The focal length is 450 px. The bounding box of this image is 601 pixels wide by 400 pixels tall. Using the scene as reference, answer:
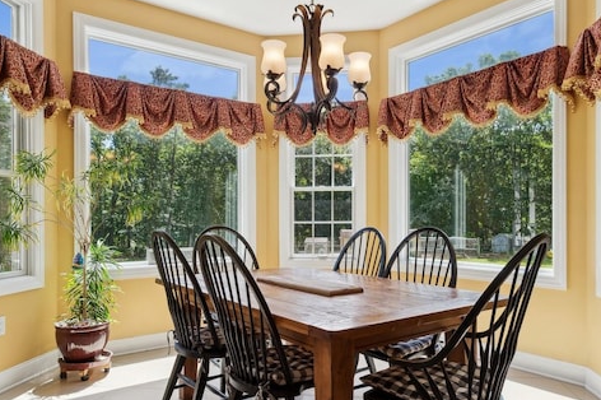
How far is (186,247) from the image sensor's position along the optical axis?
13.6 ft

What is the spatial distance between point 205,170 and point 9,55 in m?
1.74

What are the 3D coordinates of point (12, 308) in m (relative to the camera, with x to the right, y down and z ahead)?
(-1.92, 0.73, 3.03)

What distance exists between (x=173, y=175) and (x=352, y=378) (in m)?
3.04

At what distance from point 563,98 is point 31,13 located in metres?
3.74

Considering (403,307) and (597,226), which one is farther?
(597,226)

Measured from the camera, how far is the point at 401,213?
4.10m

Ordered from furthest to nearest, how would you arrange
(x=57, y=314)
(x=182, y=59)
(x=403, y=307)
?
1. (x=182, y=59)
2. (x=57, y=314)
3. (x=403, y=307)

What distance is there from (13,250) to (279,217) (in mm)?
2166

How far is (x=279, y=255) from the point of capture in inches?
170

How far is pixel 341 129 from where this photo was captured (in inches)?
164

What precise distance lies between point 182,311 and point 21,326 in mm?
1540

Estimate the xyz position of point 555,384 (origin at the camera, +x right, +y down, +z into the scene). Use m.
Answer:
(1.73, 1.24, 2.90)

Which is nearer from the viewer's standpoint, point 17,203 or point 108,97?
point 17,203

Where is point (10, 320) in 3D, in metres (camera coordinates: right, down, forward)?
(-1.92, 0.80, 3.01)

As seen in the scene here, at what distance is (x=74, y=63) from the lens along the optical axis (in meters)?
3.58

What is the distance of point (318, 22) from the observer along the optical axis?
2.47 meters

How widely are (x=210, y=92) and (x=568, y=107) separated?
117 inches

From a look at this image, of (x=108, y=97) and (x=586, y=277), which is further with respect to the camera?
(x=108, y=97)

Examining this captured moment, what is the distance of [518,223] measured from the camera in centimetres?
339

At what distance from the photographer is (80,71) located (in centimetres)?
358

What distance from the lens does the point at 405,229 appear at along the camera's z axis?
4.09 metres

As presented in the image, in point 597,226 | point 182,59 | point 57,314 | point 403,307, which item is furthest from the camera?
point 182,59
